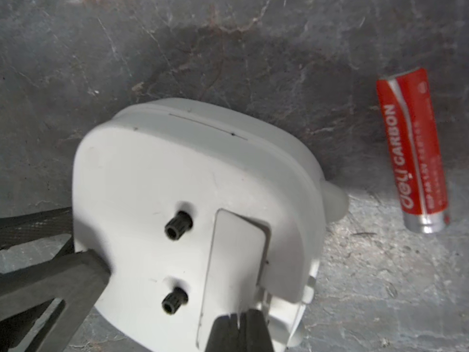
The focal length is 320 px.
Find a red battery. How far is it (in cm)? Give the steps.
Location: (414, 156)
Edge pixels: (400, 74), (432, 232)
Span in pixels = √((432 − 400)² + (232 − 74)²) = 161 px
Actual span ≈ 4.7 cm
Distance = focal length × actual span ÷ span in pixels = 320 × 4.7 ÷ 161 = 9.3 cm
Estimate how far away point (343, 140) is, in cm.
11.6
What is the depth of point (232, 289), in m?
0.105
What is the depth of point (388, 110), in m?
0.096
